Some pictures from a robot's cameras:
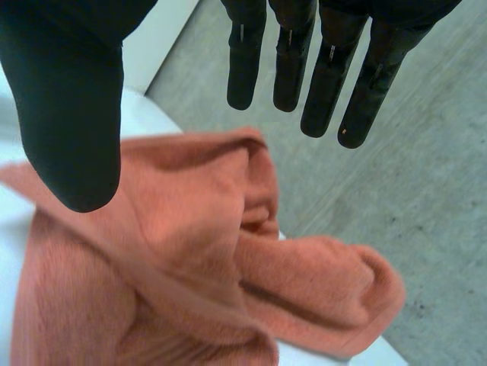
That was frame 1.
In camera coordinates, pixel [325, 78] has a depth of 133 millimetres.
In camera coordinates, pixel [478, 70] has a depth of 443 millimetres.
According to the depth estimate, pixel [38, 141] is 70 millimetres from the camera.
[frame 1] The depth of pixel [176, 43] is 787 millimetres.
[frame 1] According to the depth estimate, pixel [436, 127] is 463 millimetres from the camera.
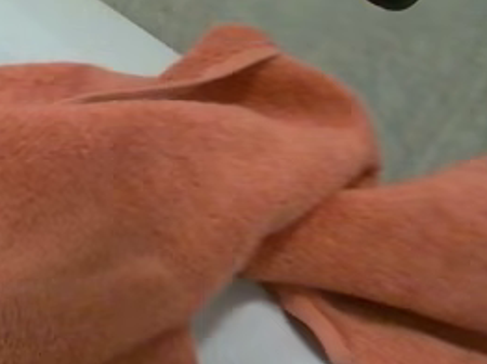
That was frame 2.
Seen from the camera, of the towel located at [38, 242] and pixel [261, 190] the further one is pixel [261, 190].
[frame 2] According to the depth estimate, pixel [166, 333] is 240 millimetres from the camera.
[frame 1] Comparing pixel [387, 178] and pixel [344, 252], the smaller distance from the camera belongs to pixel [344, 252].
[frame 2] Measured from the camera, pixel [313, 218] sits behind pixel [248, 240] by 41 millimetres.
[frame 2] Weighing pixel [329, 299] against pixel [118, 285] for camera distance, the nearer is pixel [118, 285].
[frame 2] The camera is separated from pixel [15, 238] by 216 millimetres.
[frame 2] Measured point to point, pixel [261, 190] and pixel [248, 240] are 20 millimetres apart.
